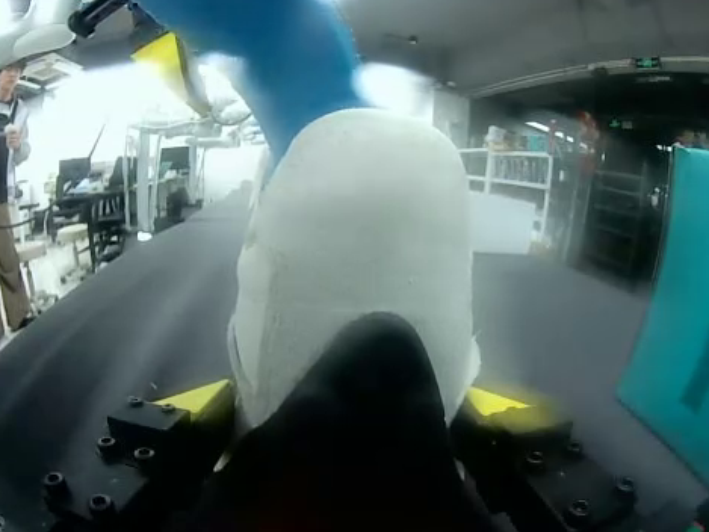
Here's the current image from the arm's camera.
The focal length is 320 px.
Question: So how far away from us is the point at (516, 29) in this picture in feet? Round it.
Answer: 9 ft.

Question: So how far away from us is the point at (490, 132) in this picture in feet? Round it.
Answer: 12 ft.

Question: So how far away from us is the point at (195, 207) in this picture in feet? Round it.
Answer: 10 ft.

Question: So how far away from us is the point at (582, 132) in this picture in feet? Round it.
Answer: 9 ft.

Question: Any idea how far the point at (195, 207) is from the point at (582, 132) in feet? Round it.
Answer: 14 ft.

